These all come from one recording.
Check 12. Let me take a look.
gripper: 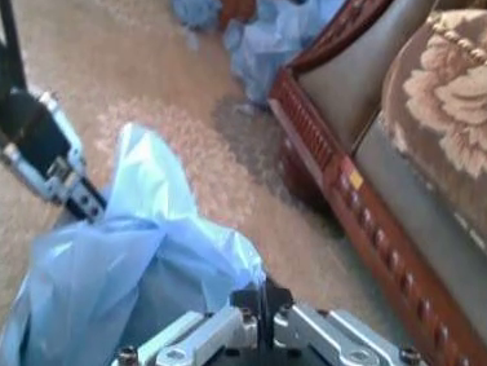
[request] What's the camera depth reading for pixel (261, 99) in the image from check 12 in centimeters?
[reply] 118.7 centimetres
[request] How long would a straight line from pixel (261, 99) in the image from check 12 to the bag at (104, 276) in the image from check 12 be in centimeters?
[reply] 99.3 centimetres
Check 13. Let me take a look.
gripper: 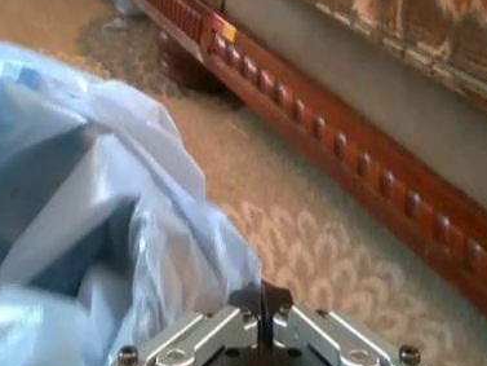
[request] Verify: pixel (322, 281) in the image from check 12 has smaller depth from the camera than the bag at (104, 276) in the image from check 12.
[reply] no
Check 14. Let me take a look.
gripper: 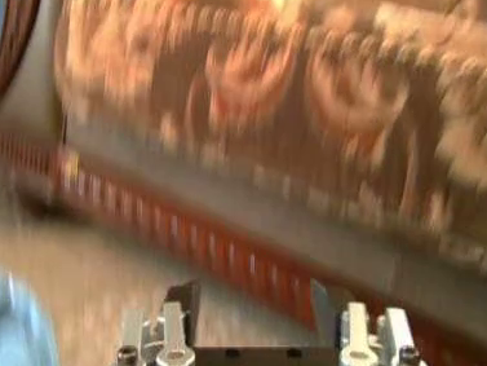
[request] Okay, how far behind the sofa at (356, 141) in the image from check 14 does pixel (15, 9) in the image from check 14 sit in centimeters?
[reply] 28.4 centimetres
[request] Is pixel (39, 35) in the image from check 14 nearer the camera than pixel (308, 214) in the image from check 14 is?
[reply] no
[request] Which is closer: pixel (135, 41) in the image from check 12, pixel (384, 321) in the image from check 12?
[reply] pixel (384, 321) in the image from check 12
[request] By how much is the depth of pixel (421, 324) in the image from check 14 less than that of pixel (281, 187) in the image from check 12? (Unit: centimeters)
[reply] 33.8 centimetres
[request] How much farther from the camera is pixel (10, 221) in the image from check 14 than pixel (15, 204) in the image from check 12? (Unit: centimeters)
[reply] 37.3 centimetres
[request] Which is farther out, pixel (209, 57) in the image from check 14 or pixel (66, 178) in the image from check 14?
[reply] pixel (66, 178) in the image from check 14
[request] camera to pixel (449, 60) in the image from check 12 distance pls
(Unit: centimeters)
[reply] 61.0 centimetres
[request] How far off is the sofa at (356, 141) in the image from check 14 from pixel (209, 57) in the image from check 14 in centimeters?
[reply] 23.5 centimetres
